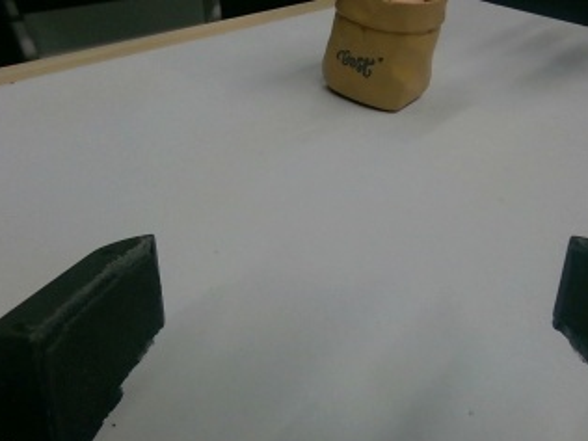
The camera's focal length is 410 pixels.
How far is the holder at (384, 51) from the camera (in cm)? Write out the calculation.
Physical size ≈ 7.7 cm
Edges: (329, 37), (431, 59)
Size in pixels = √((431 - 329)² + (59 - 37)²) = 104 px
Depth = focal length · physical size / size in pixels = 410 · 7.7 / 104 = 30.4 cm
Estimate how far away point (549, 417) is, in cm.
14.3
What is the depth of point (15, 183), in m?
0.218
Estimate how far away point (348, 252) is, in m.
0.197
